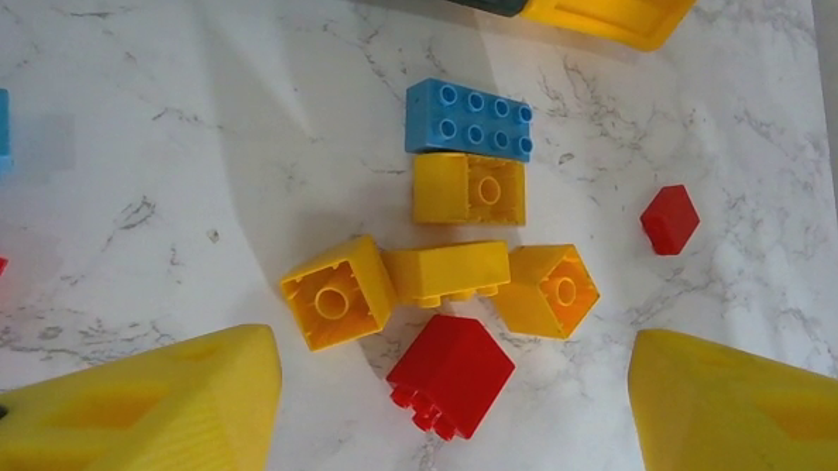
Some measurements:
If a ripple spread out evenly in all directions from the camera, which object would it pass first, the large red brick at pixel (452, 374) or the small red brick at pixel (670, 217)?
Answer:
The large red brick
In a Cartesian frame with y pointing up over the image, would subtracting the y of the yellow square brick at pixel (469, 191) from the y of the large red brick at pixel (452, 374) give a positive or negative number?
Answer:
Negative
In a mirrored, selfie-style preview of this shot, which way from the large red brick at pixel (452, 374) is the small red brick at pixel (670, 217): left or right?
Answer:
Left
Which direction, right or left as seen in the image, should the blue eight-stud brick at pixel (469, 120) be nudged to get it farther from the small red brick at pixel (670, 217)?
Answer:
Left
